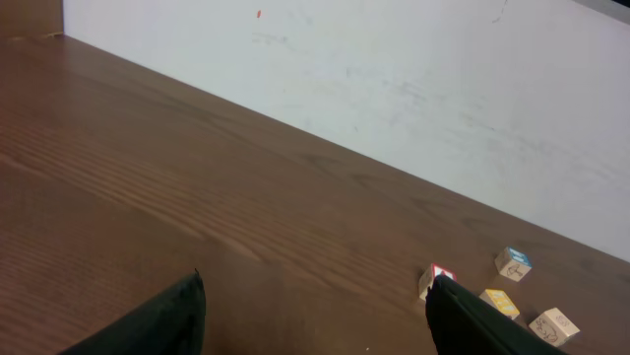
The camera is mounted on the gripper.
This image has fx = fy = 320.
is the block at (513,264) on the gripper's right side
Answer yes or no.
Yes
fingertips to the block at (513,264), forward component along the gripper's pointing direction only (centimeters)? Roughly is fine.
Approximately 27 cm
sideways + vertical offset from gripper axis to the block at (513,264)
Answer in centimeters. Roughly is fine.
Right by 27 cm / down by 23 cm
